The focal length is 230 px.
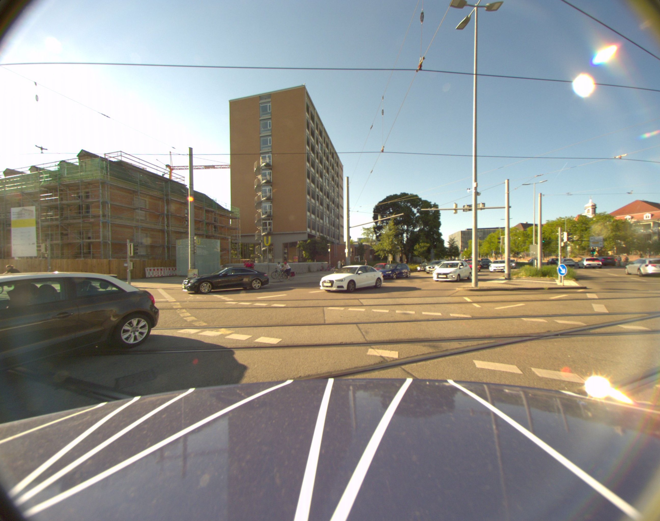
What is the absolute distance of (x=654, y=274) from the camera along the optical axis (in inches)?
662

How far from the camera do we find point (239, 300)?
10.2 m

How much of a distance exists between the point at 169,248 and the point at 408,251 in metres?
50.8

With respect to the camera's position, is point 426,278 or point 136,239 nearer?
point 426,278

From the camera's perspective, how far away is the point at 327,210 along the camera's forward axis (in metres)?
66.2

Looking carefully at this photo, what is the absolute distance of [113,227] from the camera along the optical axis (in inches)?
979

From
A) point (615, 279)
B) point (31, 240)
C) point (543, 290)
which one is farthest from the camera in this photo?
point (31, 240)

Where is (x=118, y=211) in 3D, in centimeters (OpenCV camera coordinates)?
(-2331, -560, 2533)

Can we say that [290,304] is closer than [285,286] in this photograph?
Yes

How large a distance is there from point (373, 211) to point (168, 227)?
168 feet

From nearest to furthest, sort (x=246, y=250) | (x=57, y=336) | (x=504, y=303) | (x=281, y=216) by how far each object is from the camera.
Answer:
1. (x=57, y=336)
2. (x=504, y=303)
3. (x=281, y=216)
4. (x=246, y=250)

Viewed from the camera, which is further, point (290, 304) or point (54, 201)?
point (54, 201)

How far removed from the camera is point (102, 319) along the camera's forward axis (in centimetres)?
376

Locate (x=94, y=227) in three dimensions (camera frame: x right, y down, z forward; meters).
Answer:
(-25.06, -3.81, 24.48)

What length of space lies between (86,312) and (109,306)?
0.98ft

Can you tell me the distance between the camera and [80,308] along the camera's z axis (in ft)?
11.9

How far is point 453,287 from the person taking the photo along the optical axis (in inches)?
584

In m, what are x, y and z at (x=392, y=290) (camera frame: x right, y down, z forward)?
(3.66, 1.64, 14.00)

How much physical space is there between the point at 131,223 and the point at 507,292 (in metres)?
35.4

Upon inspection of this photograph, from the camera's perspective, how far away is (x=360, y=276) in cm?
1260

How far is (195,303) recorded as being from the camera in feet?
31.5

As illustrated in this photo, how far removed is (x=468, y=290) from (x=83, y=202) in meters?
34.6

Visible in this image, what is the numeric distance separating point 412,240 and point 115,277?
179 ft
